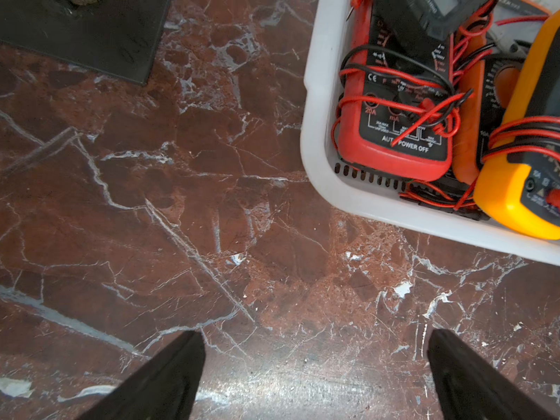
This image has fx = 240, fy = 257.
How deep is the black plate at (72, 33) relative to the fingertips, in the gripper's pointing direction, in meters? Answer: 0.18 m
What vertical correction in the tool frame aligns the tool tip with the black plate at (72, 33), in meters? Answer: Up by 0.12 m
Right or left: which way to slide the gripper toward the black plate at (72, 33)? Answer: Left
